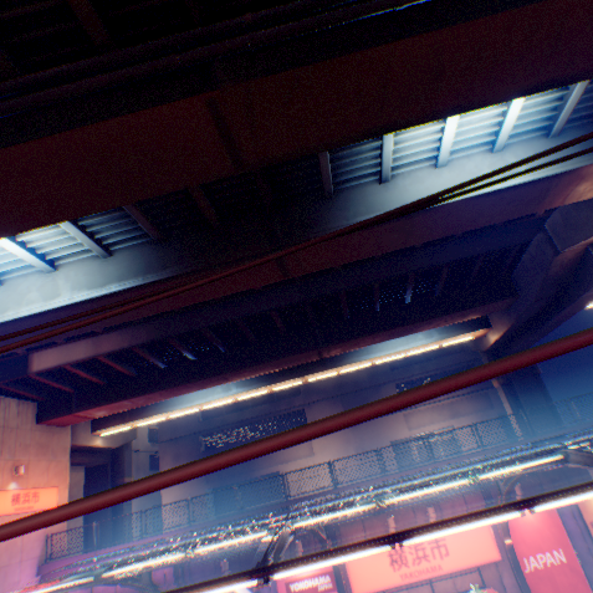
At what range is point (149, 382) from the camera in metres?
22.7

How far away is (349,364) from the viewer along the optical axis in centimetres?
2683

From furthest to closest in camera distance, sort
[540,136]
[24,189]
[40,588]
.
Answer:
1. [540,136]
2. [40,588]
3. [24,189]

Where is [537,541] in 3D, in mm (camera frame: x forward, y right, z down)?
(17510, 10635, 10705)

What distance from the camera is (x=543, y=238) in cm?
1756

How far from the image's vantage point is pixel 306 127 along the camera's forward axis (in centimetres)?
776

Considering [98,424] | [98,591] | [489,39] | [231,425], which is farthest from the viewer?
[231,425]

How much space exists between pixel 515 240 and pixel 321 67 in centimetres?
1577

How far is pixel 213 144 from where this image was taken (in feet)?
25.3

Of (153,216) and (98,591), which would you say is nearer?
(153,216)

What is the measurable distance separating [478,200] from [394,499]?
27.9ft

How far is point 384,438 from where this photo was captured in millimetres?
39401

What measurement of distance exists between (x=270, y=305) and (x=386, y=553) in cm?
1236

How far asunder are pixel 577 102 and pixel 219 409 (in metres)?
41.4

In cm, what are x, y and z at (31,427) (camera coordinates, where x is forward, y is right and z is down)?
(2241, -1418, 695)

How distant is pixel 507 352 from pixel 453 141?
21.7 meters

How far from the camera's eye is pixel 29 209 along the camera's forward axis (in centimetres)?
830

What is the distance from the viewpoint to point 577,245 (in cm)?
1603

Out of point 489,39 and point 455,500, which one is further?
point 455,500

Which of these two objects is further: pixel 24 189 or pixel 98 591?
pixel 98 591

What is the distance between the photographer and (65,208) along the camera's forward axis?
27.8ft

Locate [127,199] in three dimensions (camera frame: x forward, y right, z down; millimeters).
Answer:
(8599, -3596, -2101)

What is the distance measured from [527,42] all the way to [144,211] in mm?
9829
